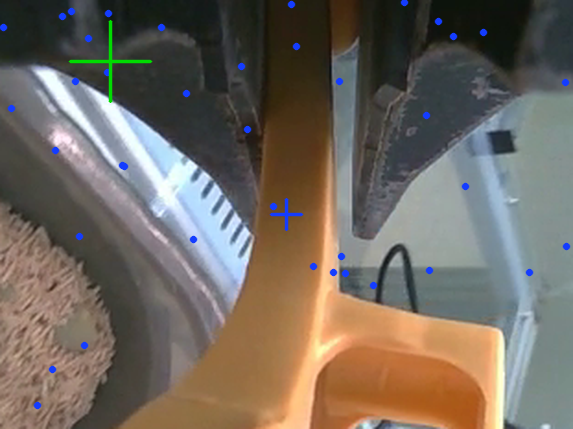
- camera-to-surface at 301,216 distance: 84 millimeters
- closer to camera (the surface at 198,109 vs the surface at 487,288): The surface at 198,109
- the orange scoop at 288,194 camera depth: 85 millimeters
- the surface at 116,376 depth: 267 millimeters
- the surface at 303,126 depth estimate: 92 millimeters
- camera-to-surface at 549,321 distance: 939 millimeters
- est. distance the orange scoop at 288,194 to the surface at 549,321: 934 millimeters
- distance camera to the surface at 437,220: 764 millimeters
